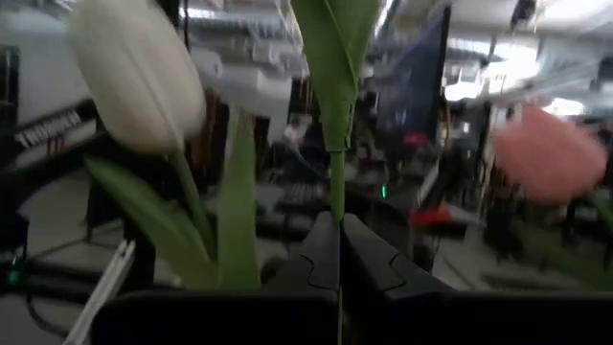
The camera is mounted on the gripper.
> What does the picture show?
Tulip-like flowers stand close in front of a dark gripper, with a blurry, cluttered indoor workspace behind them.
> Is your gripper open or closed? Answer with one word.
Closed
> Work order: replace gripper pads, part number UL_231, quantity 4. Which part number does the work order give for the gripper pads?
The part number for the gripper pads is UL_231.
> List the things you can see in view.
I can see a white flower, a blurry pink flower-like shape, green leaves and stems, black gripper fingers, a dark screen-like panel and ceiling lights.
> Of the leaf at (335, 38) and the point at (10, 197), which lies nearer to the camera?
the leaf at (335, 38)
